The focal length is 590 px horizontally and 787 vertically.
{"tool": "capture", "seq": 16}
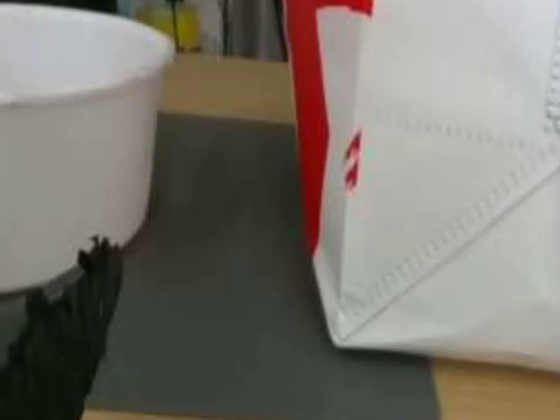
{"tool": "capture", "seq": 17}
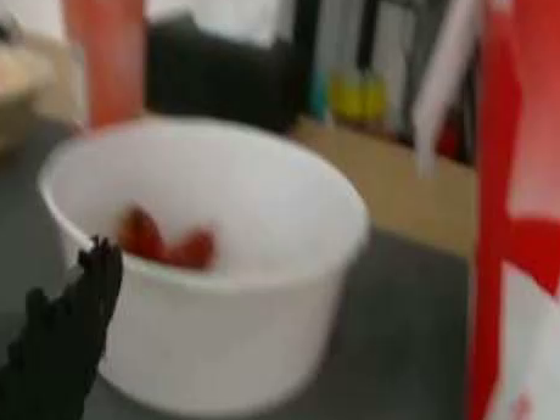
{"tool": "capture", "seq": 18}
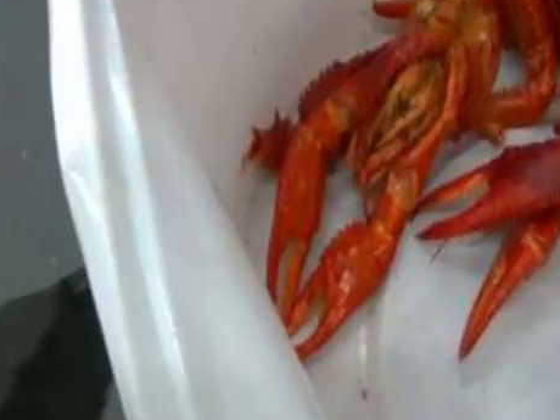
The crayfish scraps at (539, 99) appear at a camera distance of 151 mm.
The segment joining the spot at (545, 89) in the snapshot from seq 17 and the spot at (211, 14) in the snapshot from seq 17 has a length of 668 mm.
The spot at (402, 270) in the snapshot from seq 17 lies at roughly 606 mm from the camera.
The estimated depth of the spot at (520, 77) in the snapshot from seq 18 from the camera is 159 mm.
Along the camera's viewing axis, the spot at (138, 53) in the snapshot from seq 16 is 459 mm out.
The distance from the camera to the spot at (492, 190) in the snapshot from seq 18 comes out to 141 mm.
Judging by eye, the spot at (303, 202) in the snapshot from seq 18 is 151 mm from the camera.
